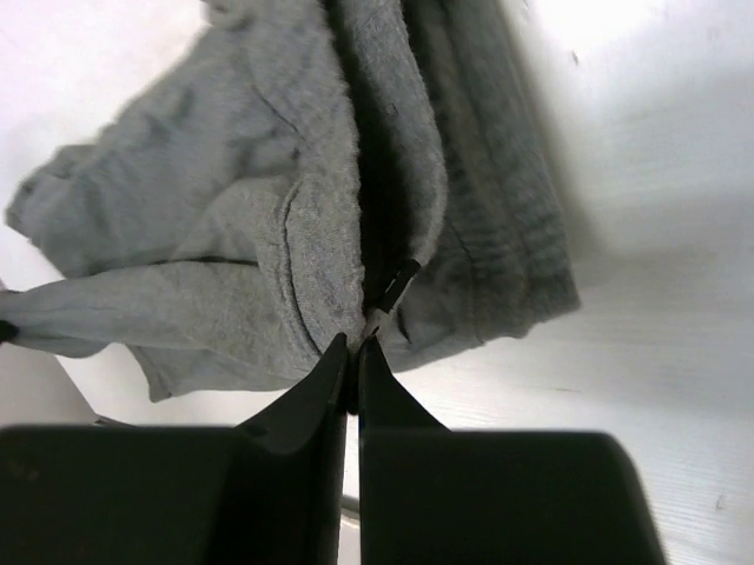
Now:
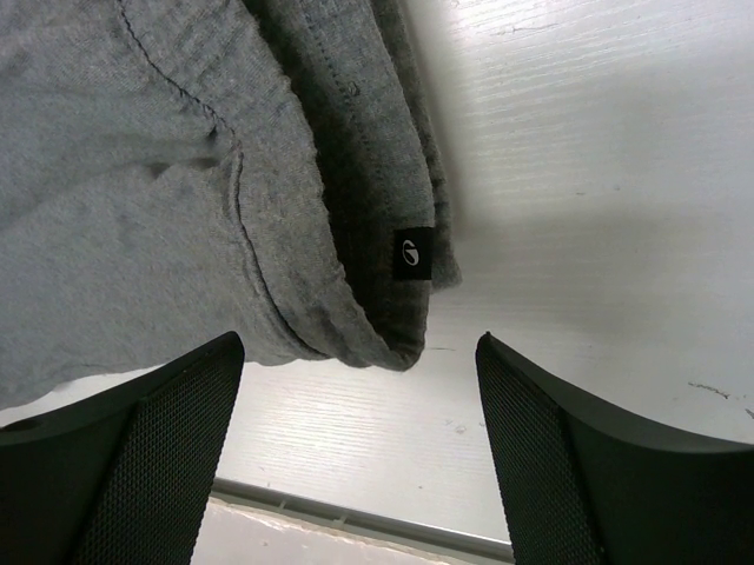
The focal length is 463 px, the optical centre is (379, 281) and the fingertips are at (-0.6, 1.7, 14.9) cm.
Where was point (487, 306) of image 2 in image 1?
[614, 346]
